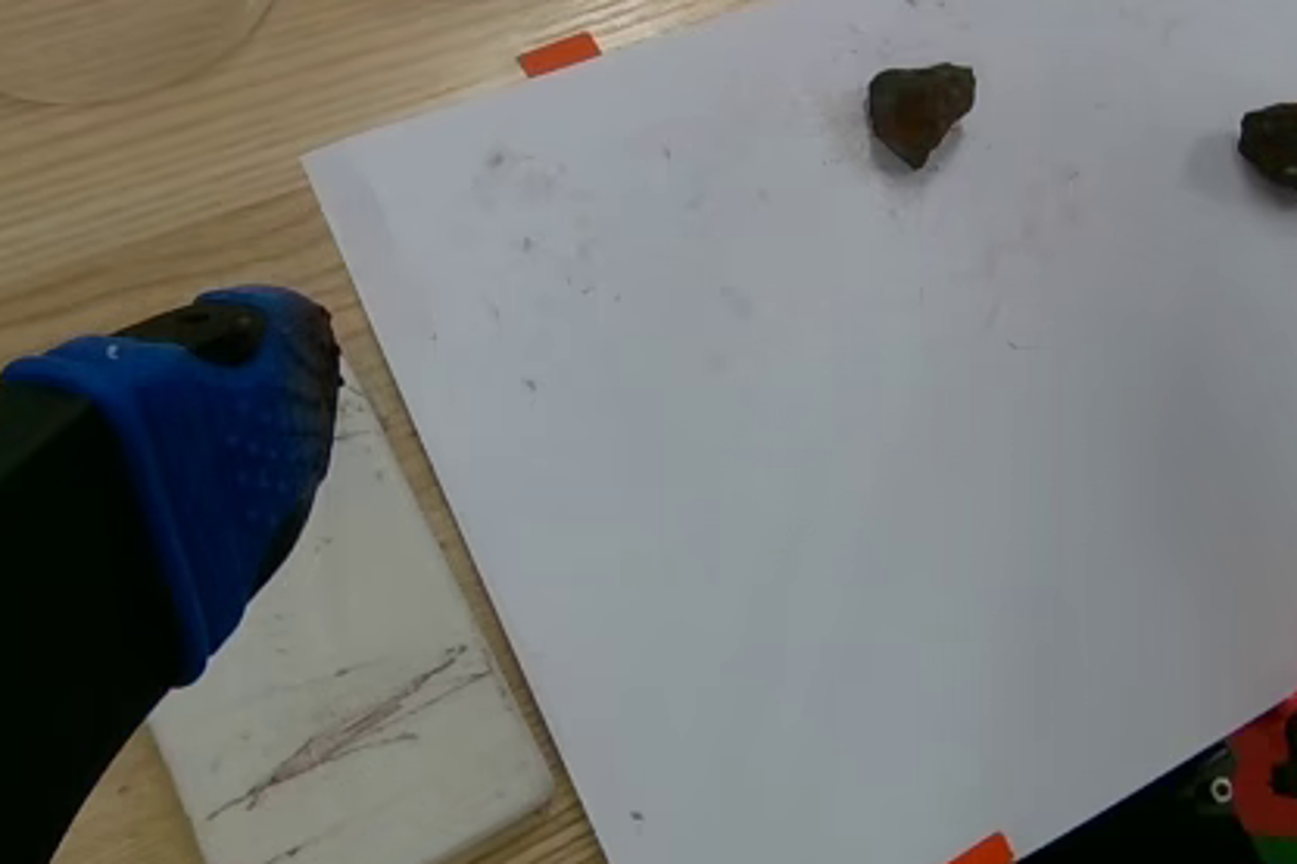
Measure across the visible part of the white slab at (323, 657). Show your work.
True size ≈ 6.2 cm
Endpoints: (155, 740), (460, 590)
Apparent size = sqrt((460 - 155)^2 + (740 - 590)^2) = 340 px
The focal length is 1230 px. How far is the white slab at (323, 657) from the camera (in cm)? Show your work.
Distance = focal length * true size / apparent size = 1230 * 6.2 / 340 = 22.4 cm
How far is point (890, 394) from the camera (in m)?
0.29
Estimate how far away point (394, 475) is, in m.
0.25
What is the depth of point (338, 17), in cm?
30.0
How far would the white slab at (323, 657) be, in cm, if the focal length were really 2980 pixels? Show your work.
Distance = focal length * true size / apparent size = 2980 * 6.2 / 340 = 54.3 cm
